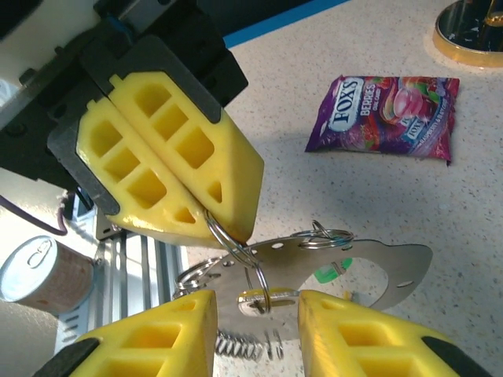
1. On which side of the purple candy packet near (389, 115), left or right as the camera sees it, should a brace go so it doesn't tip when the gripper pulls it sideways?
left
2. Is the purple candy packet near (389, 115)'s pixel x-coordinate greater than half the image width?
yes
